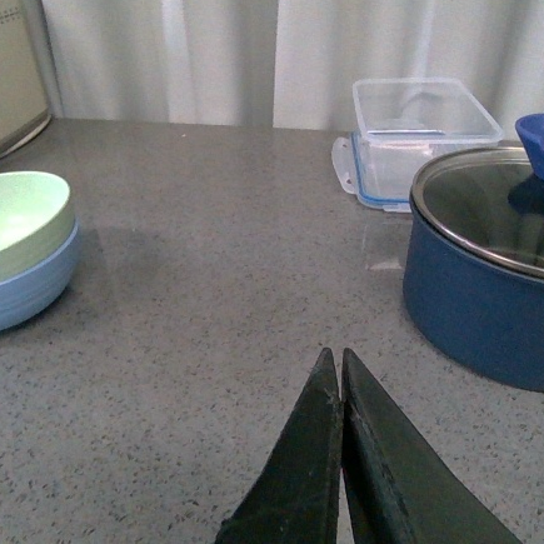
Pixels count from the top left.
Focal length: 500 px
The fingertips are sixteen centimetres off the countertop.
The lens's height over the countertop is twenty-three centimetres.
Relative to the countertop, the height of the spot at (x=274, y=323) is zero centimetres.
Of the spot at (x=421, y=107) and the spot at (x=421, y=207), the spot at (x=421, y=207) is higher.
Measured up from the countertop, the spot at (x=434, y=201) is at nine centimetres.
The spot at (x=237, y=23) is thirteen centimetres above the countertop.
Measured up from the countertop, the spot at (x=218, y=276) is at zero centimetres.
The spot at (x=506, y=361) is two centimetres above the countertop.
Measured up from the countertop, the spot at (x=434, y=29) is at thirteen centimetres.
